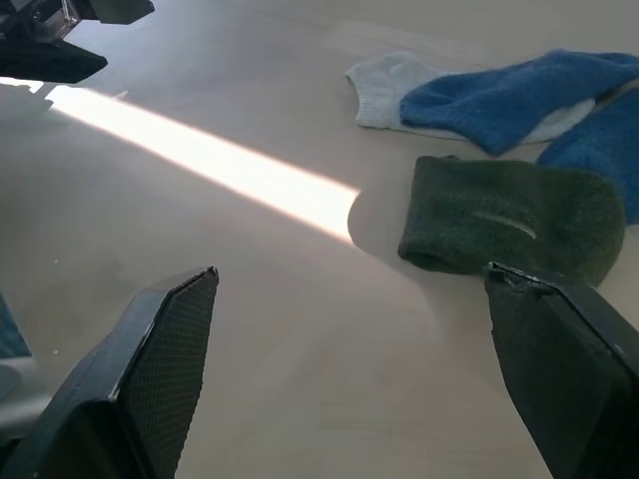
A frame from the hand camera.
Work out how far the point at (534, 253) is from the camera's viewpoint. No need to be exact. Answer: The point at (534, 253) sits about 8 inches away.
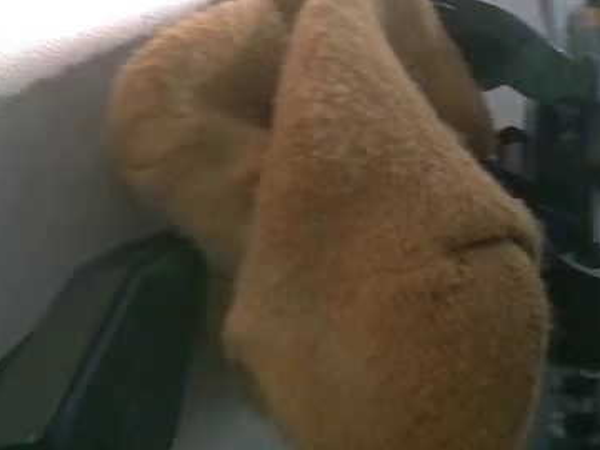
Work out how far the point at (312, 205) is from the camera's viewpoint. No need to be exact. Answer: The point at (312, 205) sits about 3 inches away.
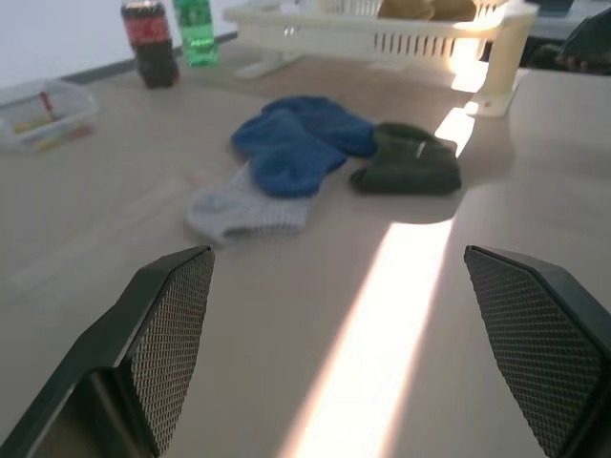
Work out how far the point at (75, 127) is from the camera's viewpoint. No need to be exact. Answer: The point at (75, 127) sits about 18 inches away.
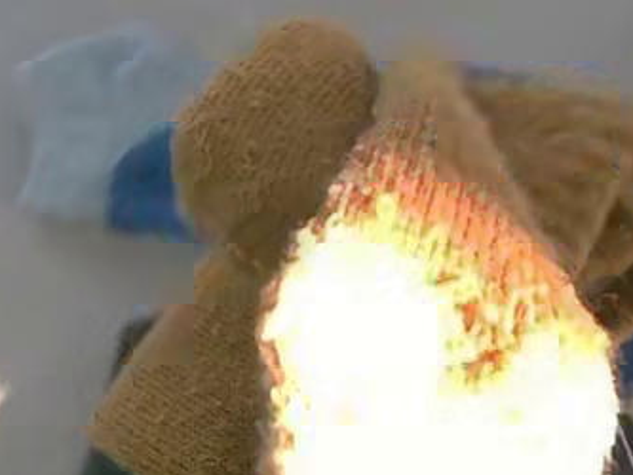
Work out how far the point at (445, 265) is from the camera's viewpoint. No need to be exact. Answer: The point at (445, 265) sits about 2 inches away.
